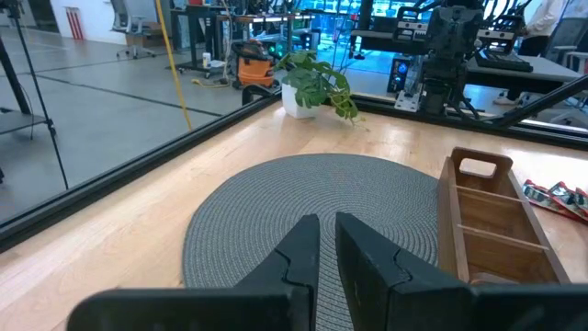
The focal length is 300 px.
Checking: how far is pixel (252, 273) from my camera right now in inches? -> Around 2.5 inches.
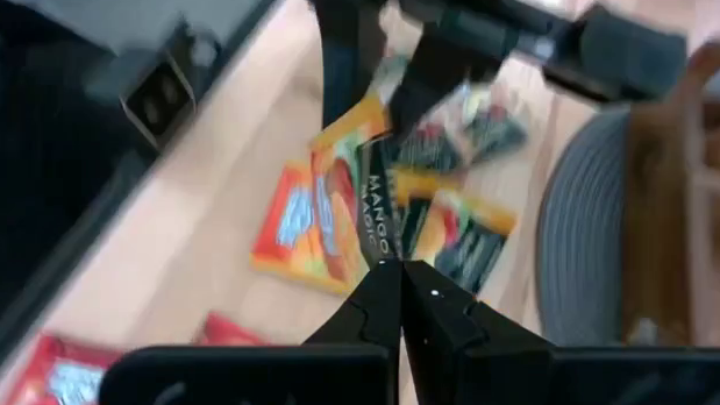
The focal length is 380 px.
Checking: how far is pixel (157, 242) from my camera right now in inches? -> Around 8.4 inches.
